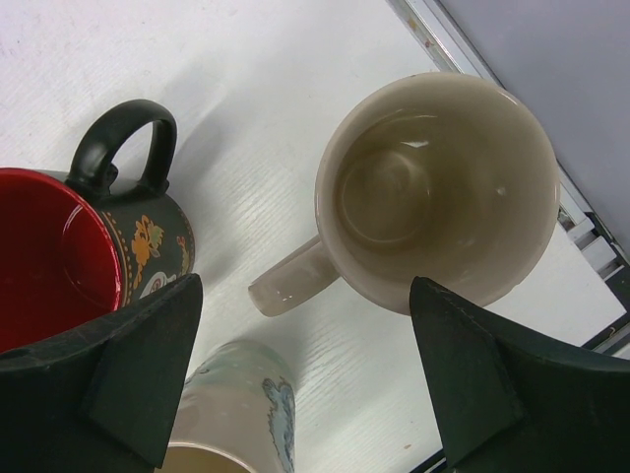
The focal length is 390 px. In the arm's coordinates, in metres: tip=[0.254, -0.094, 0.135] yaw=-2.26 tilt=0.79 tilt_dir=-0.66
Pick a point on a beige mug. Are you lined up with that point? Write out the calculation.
Beige mug: pixel (433, 188)
Where the gripper would land if lowered straight down: (307, 275)
Error right in the picture ≈ 0.081 m
Error up in the picture ≈ 0.041 m
Picture right, in the arm's axes = (cos(yaw), sin(yaw)) = (cos(-2.26), sin(-2.26)) = (-0.636, -0.772)
Picture up, in the arm's axes = (-sin(yaw), cos(yaw)) = (0.772, -0.636)
Move = error right * picture right + error up * picture up = 0.081 * (-0.636, -0.772) + 0.041 * (0.772, -0.636) = (-0.020, -0.089) m
New position = tip + move = (0.254, -0.094) + (-0.020, -0.089) = (0.234, -0.183) m
Length of the move = sqrt((-0.020)^2 + (-0.089)^2) = 0.091 m
Lined up (within 0.02 m)? 0.091 >= 0.02, so no
